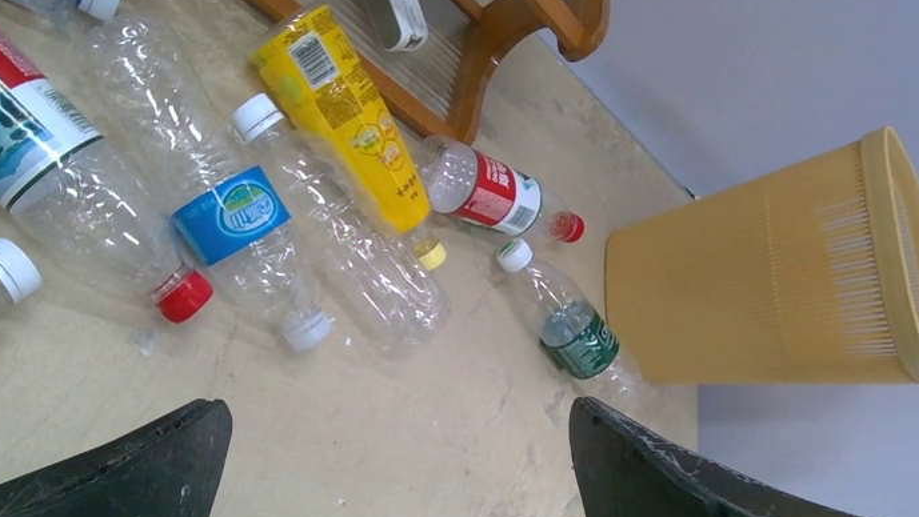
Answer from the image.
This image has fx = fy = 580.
Compared with the jaws, the yellow bottle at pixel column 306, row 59 is further to the left in the image.
Along the image's vertical axis, the yellow bottle is displaced from the blue label in this direction: up.
For the blue label to be centred across the width of the image, it must move to the right.
